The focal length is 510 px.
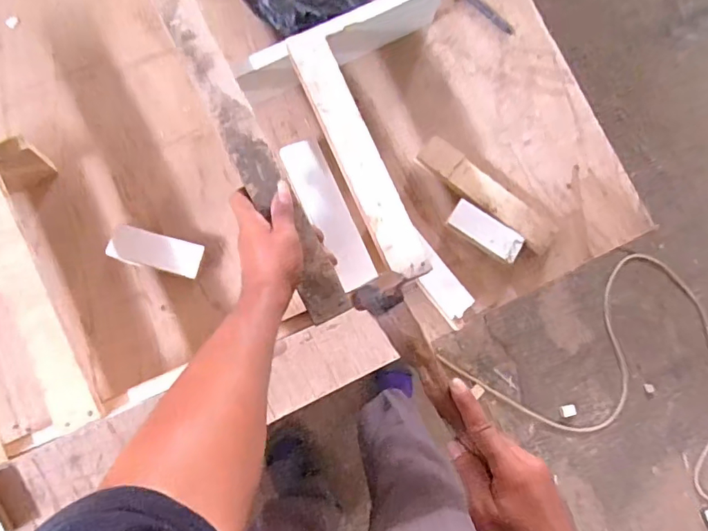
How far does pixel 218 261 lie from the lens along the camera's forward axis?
618 mm

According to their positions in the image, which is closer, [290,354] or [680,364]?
[290,354]

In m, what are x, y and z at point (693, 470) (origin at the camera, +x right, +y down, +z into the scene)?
(0.902, 0.545, 1.354)

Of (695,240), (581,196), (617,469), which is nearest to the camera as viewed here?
(581,196)

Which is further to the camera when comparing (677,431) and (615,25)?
(615,25)

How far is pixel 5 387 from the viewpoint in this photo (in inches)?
21.38

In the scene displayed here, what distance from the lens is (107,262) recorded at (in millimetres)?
608

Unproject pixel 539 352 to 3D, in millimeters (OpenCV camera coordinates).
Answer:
(522, 246, 1433)

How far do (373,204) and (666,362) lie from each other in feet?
4.045

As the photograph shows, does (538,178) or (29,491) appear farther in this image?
(538,178)

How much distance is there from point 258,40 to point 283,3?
66 millimetres

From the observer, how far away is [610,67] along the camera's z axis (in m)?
1.750

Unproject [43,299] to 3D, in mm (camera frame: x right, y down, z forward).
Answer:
(-294, 32, 483)

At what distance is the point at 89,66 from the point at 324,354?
0.467 m

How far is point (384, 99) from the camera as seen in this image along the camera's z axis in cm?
68.1

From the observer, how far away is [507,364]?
4.569ft

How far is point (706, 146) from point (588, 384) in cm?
84.3

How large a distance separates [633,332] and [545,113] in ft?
3.142

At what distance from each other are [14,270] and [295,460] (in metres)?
0.850

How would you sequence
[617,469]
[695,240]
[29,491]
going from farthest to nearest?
[695,240] > [617,469] > [29,491]

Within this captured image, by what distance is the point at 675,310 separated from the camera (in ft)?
4.629

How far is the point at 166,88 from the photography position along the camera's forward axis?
0.645m

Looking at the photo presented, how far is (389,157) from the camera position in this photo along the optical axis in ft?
2.190
